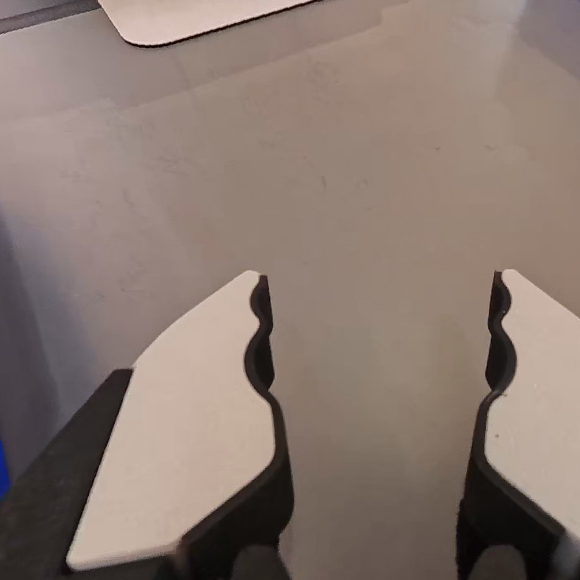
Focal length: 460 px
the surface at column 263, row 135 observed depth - 32.1 cm.
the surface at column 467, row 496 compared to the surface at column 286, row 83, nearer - The surface at column 467, row 496.
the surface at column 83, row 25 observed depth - 44.0 cm.
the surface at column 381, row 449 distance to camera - 18.8 cm.
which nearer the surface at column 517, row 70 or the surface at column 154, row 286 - The surface at column 154, row 286.
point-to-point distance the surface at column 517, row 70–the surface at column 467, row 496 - 35.4 cm.
